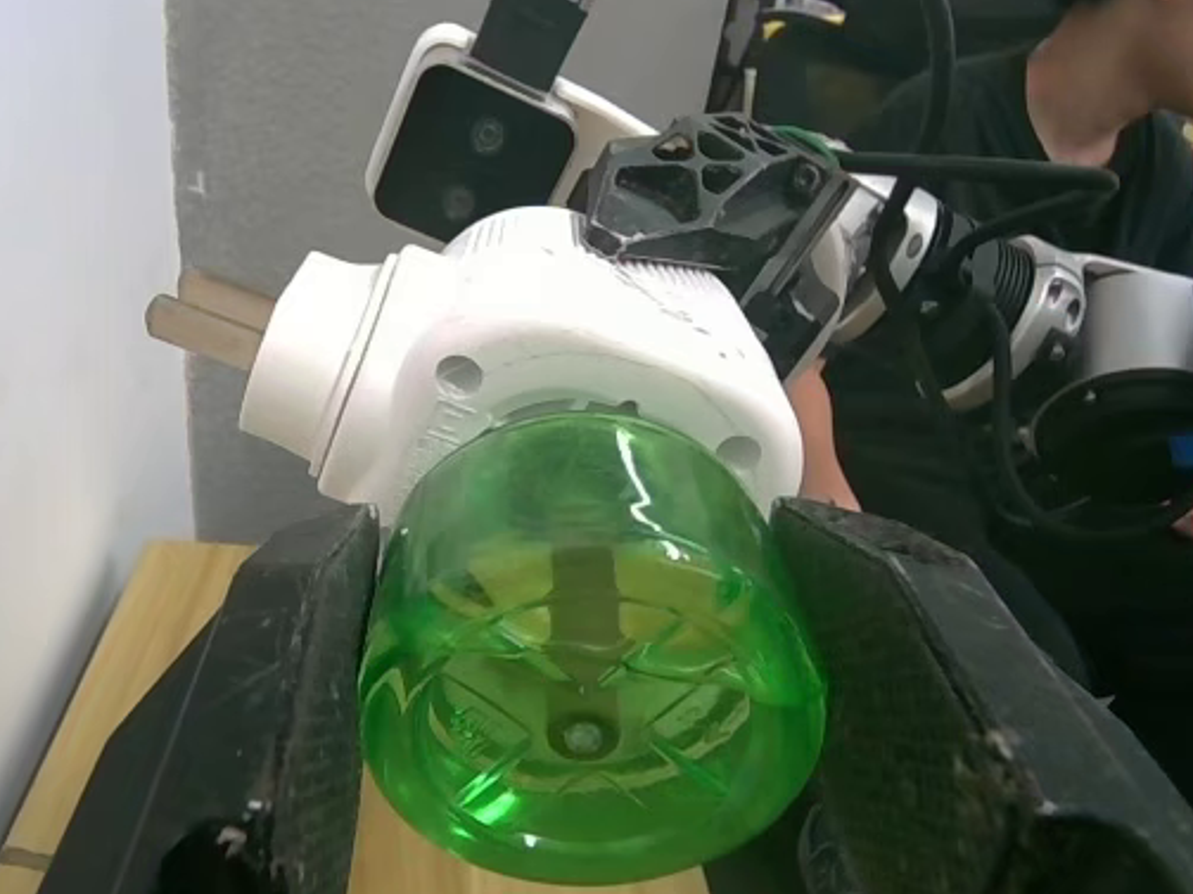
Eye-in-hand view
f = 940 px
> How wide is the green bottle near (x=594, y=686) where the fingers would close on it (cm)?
3.9 centimetres
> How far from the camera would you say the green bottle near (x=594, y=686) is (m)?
0.084 metres
